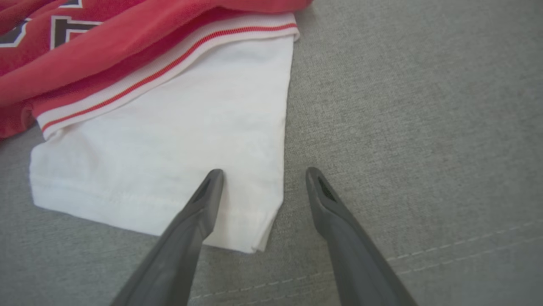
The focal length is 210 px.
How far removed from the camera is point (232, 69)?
0.12 m

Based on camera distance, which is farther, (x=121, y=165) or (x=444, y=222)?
(x=121, y=165)

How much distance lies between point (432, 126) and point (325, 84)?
0.189 ft

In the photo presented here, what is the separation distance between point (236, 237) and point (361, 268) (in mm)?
59

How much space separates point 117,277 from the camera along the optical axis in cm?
10.5

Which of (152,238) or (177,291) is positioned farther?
(152,238)

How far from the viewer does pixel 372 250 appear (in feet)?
0.22

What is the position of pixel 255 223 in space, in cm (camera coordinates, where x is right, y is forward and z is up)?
(-0.8, 10.1, -2.7)

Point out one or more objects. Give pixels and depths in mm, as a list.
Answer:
- cushion (445, 248): 90 mm
- white sleeve (169, 140): 114 mm

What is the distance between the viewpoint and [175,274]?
61 mm

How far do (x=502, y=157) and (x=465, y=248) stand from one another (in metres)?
0.05

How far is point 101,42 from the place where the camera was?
0.11 meters

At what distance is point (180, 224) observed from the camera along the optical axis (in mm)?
75

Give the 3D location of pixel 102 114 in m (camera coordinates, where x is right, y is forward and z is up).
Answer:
(-0.102, 0.122, 0.032)

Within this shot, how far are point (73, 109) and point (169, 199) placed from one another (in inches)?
3.42

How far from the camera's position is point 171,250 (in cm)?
6.6

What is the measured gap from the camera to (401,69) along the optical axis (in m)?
0.11

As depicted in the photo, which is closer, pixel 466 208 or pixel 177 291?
pixel 177 291
